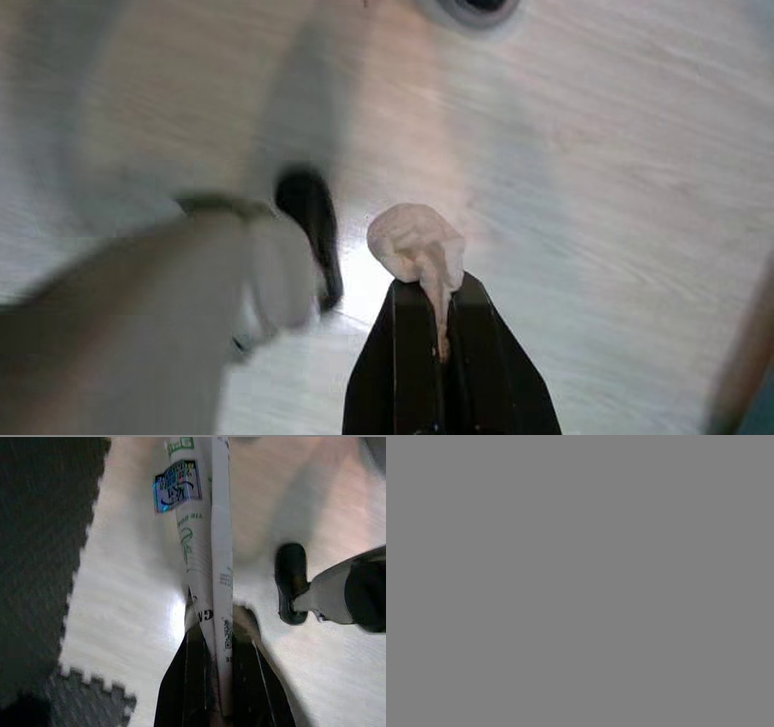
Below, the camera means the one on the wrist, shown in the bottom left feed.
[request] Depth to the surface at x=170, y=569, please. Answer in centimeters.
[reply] 66 cm
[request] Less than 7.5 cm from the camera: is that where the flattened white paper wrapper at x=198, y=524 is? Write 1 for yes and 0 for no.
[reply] 0
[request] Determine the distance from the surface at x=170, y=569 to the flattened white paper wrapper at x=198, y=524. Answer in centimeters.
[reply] 56 cm
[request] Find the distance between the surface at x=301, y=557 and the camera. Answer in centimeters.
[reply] 61 cm
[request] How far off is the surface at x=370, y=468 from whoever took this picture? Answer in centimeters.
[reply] 62 cm
